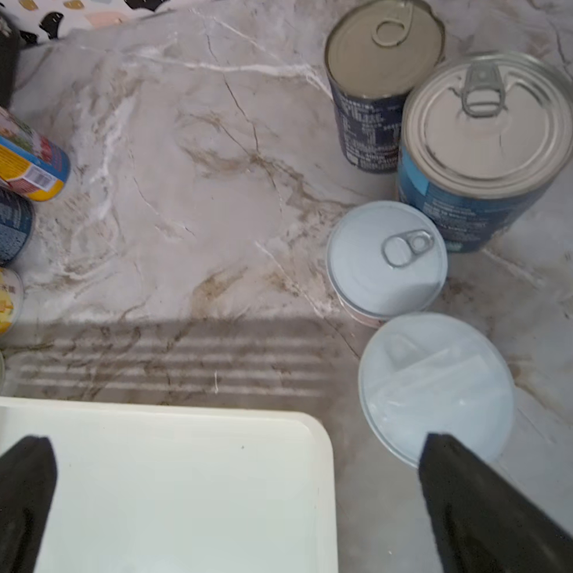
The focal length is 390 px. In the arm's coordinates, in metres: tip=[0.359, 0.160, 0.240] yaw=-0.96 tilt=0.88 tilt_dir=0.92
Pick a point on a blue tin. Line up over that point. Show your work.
Blue tin: pixel (487, 151)
Going straight down, the gripper lands at: (345, 413)
Gap right in the picture ≈ 0.096 m
Gap up in the picture ≈ 0.127 m
Picture right, in the arm's axes = (cos(yaw), sin(yaw)) = (cos(-0.96), sin(-0.96)) = (0.574, -0.819)
Picture up, in the arm's axes = (-sin(yaw), cos(yaw)) = (0.819, 0.574)
Move = gap right × picture right + gap up × picture up = 0.096 × (0.574, -0.819) + 0.127 × (0.819, 0.574) = (0.159, -0.006) m
New position = tip + move = (0.359, 0.160) + (0.159, -0.006) = (0.518, 0.154) m
Length of the move = √(0.159² + (-0.006)²) = 0.159 m
Lined up to begin with (within 0.02 m)? 0.159 ≥ 0.02, so no
